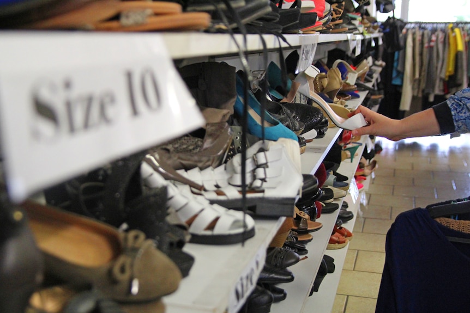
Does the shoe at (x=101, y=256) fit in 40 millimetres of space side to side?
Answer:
no
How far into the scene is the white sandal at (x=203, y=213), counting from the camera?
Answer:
approximately 1102 millimetres
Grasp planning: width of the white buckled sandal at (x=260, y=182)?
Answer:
approximately 107 millimetres
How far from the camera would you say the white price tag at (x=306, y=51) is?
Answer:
approximately 1658 millimetres
